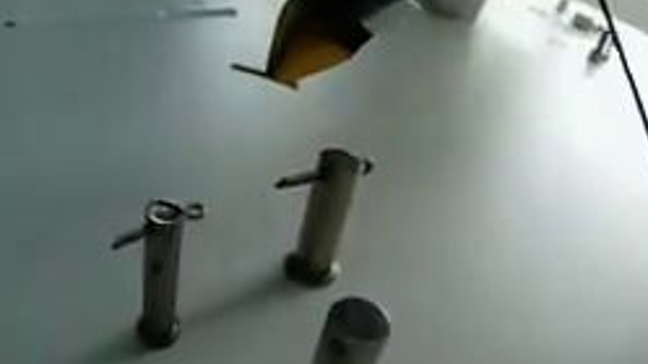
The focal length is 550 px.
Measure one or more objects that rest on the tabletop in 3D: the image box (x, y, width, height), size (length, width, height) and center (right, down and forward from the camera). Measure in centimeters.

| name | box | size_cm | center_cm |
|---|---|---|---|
| metal cylindrical pin | [112, 200, 91, 148] | [2.4, 1.3, 6.2] | [-6.3, 3.7, 19.7] |

